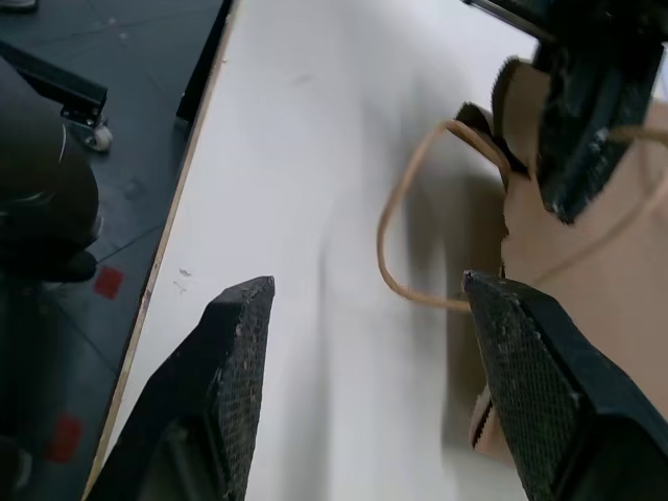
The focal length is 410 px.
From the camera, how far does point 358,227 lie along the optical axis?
21.1 centimetres

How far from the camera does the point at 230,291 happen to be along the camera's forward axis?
0.087 metres

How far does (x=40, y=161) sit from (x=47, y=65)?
0.660 meters

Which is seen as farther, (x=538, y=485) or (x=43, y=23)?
(x=43, y=23)

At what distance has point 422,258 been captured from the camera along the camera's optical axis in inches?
8.89

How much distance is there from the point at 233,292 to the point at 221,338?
18mm

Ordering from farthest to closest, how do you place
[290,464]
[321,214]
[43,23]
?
[43,23]
[321,214]
[290,464]

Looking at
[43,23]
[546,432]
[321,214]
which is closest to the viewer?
[546,432]

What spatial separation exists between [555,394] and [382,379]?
0.128 meters

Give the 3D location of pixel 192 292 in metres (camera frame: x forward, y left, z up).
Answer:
(0.154, 0.051, -0.017)

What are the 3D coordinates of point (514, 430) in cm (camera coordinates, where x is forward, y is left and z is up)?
(7.7, -3.5, -3.5)

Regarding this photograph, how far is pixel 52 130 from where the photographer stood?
0.301 meters

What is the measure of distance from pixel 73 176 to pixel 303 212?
0.796ft

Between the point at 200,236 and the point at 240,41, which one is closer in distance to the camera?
the point at 200,236

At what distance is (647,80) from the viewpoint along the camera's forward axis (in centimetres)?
13.1

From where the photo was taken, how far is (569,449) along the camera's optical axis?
0.061 meters

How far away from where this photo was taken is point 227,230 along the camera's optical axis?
0.172 m

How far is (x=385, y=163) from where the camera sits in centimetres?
24.2

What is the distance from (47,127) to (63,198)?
61 millimetres

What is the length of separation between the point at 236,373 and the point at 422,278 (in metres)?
0.165

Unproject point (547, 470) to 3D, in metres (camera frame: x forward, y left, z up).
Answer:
(0.066, -0.036, -0.036)

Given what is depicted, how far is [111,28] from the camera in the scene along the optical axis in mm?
963
